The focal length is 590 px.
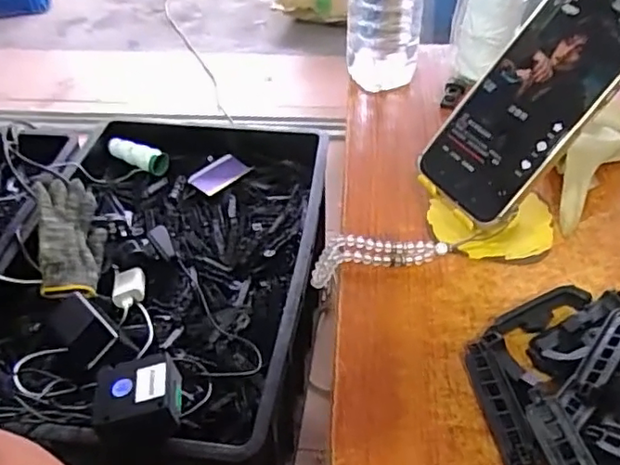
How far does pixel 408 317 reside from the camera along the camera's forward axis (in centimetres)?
38.1

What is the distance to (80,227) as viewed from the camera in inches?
35.03

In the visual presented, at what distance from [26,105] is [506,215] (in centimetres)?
161.6

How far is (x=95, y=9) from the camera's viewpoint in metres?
2.166

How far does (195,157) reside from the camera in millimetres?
1047

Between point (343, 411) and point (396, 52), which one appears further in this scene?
point (396, 52)

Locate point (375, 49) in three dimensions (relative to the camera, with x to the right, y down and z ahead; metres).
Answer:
(0.064, -0.178, 0.574)

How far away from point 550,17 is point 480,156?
10.2 centimetres

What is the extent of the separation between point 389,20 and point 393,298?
0.871ft

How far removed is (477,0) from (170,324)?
0.548 metres

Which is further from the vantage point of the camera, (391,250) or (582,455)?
(391,250)

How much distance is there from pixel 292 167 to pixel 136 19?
1388mm

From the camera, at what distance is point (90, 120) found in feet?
5.256

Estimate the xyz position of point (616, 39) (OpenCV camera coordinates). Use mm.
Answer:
(187, -118, 354)

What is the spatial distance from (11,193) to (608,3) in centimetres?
93.3

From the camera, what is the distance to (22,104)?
1662mm

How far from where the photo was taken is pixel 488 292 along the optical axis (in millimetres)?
395

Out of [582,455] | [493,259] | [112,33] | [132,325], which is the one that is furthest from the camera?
[112,33]

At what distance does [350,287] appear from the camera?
0.401 metres

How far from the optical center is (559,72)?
14.73 inches

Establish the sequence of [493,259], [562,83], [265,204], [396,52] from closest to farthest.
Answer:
[562,83] < [493,259] < [396,52] < [265,204]

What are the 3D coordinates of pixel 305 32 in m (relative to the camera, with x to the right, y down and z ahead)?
(-0.014, -0.679, 1.999)

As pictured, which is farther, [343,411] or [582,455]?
[343,411]
